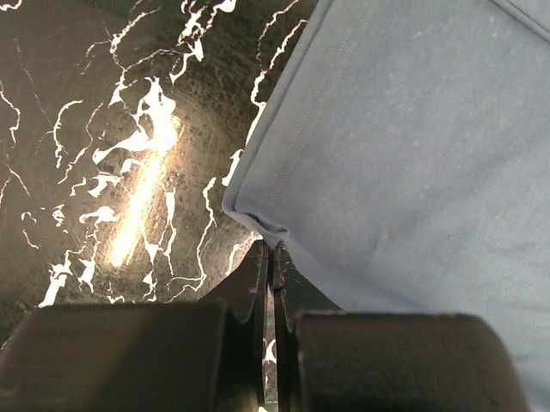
The image puts the spot at (x=235, y=115) at a depth of 188 mm.
In this image, the depth of the spot at (x=509, y=228) is roughly 219 mm.
The spot at (x=235, y=115) and the spot at (x=244, y=344) sit about 159 mm from each other.
Weighing the spot at (x=414, y=245) against the spot at (x=359, y=23) for camera distance, the nearer is the spot at (x=359, y=23).
The spot at (x=449, y=27) has a depth from the camera of 185 mm.
Depth comparison of the spot at (x=244, y=344) and the spot at (x=480, y=27): the farther is the spot at (x=480, y=27).
The segment joining the spot at (x=449, y=27) and the spot at (x=359, y=23) has a length of 52 mm.
